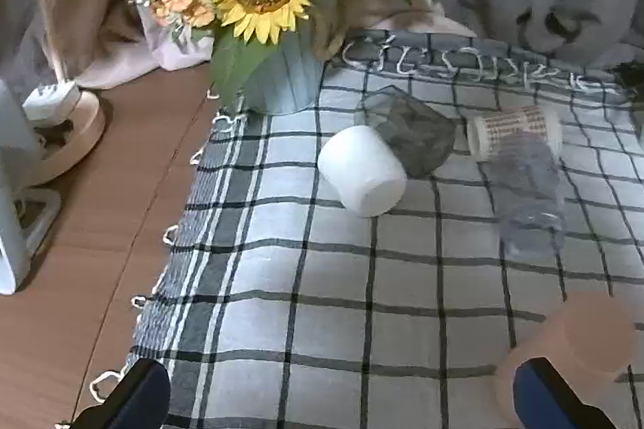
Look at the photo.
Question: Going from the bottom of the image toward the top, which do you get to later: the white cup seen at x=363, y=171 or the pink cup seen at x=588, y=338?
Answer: the white cup

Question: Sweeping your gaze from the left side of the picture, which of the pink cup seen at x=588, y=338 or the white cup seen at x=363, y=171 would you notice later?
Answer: the pink cup

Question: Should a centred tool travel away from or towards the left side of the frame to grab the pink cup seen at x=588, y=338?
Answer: away from

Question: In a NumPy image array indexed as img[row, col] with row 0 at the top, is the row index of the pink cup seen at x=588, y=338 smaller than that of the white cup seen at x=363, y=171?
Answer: no

